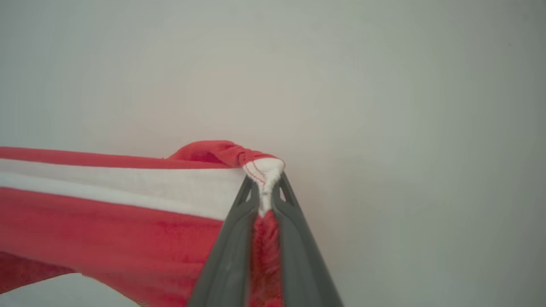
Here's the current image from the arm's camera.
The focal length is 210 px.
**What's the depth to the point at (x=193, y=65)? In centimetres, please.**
29.5 centimetres

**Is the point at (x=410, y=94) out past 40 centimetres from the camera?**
nope

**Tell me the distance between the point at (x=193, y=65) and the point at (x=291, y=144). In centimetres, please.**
18.7 centimetres

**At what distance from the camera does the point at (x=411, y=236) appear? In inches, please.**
9.3 inches

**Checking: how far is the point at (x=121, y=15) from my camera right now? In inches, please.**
11.5 inches

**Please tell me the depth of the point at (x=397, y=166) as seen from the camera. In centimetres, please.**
20.5 centimetres

